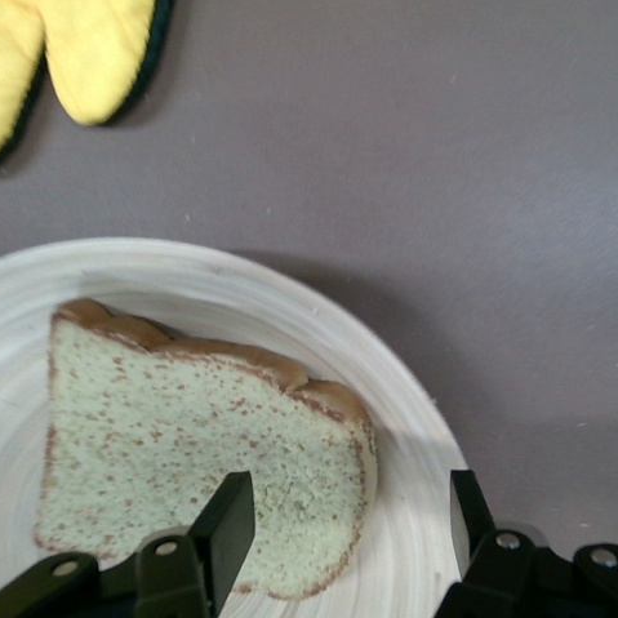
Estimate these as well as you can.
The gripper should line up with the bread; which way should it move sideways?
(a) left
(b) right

(a) left

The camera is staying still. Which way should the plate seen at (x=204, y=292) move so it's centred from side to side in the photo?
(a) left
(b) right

(b) right

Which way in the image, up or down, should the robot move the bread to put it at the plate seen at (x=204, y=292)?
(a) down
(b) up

(b) up

